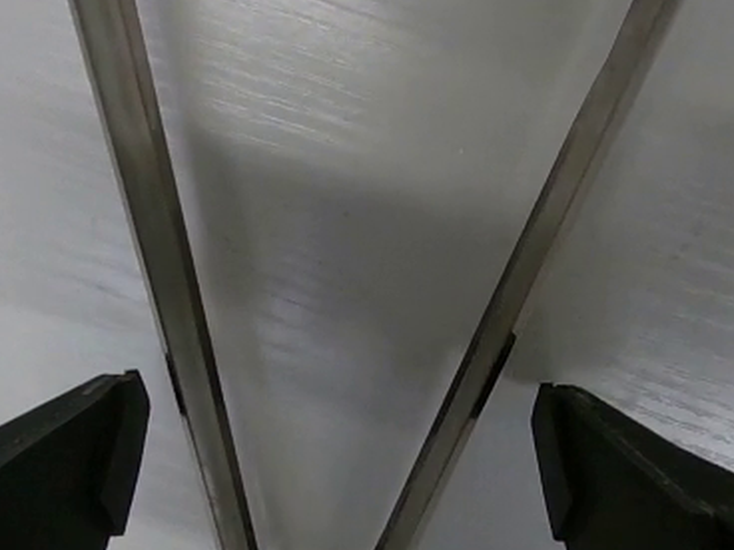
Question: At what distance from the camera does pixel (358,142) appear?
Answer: 14.4 cm

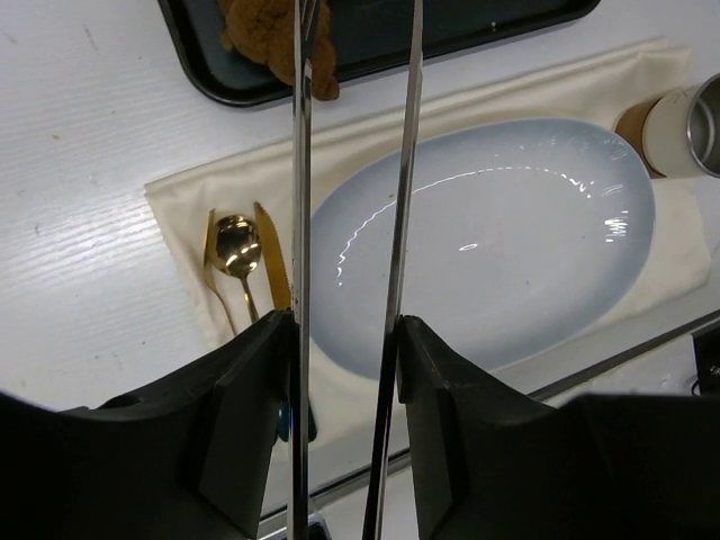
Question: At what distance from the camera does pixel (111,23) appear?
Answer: 29.2 cm

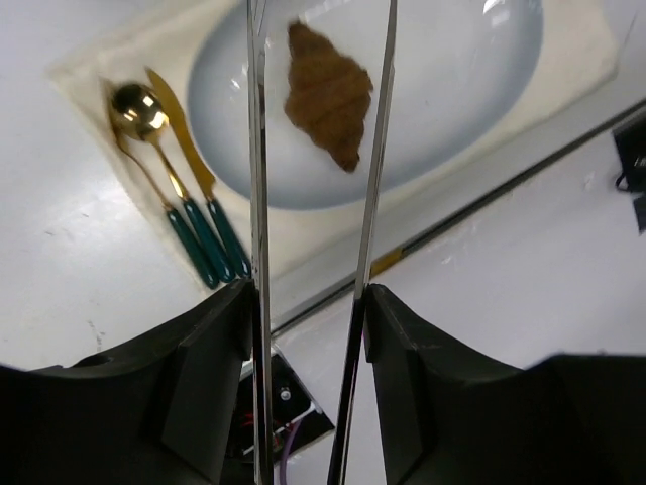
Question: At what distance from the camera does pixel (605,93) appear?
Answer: 40.5 cm

